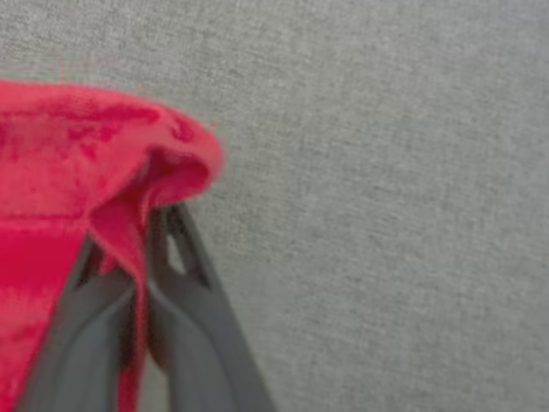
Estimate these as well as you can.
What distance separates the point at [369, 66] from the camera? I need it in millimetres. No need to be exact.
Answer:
approximately 211 mm
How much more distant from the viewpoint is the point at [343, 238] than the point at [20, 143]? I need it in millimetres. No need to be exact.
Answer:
approximately 51 mm
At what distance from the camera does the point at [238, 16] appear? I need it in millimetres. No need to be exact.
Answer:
approximately 198 mm
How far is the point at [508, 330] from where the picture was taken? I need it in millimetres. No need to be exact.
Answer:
approximately 213 mm
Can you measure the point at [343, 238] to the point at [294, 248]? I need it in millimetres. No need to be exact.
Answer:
approximately 17 mm
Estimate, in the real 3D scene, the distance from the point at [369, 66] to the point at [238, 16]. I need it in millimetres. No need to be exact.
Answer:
approximately 49 mm
